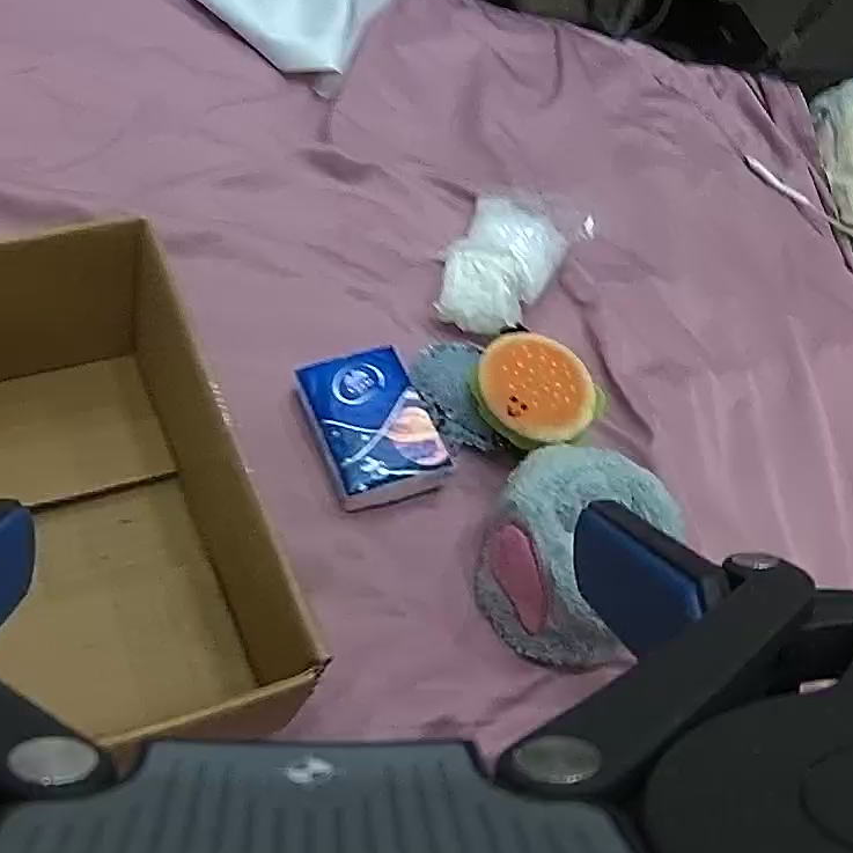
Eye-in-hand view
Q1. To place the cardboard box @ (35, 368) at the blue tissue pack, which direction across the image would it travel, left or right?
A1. right

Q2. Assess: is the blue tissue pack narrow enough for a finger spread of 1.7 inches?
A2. no

